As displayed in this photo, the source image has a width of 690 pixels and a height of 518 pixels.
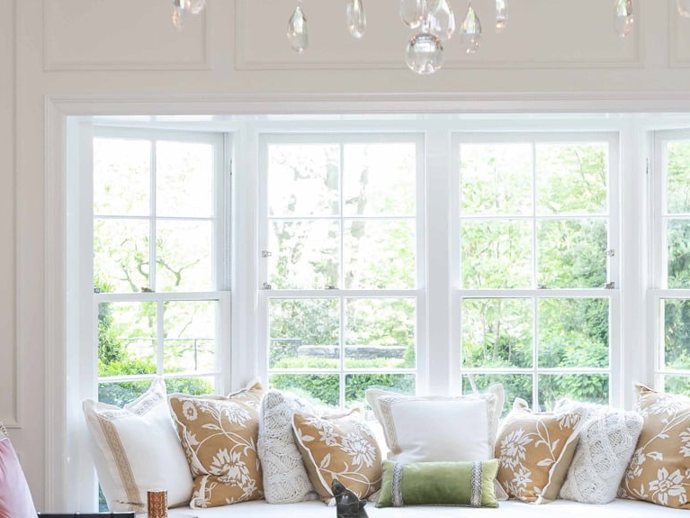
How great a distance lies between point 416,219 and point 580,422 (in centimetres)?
120

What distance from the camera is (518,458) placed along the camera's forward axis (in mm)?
5496

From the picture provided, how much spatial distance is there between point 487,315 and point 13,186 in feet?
7.07

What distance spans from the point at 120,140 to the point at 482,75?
161 centimetres

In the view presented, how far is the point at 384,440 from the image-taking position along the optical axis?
5.67 meters

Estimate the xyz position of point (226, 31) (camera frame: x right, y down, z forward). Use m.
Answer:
(-0.45, -0.85, 5.22)

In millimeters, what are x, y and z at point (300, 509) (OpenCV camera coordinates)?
(-174, 972, 5283)

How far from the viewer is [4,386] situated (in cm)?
522

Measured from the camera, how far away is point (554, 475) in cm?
546

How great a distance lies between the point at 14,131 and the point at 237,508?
167 centimetres

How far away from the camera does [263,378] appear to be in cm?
611

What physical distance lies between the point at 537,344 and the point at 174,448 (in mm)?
1720

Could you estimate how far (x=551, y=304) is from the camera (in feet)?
20.0

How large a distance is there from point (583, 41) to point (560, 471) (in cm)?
169

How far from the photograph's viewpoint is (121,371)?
19.1 feet

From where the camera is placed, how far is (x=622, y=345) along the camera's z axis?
6.03 meters

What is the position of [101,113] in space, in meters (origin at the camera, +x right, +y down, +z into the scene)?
(-0.92, -0.55, 5.25)

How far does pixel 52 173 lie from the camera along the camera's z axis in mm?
5220
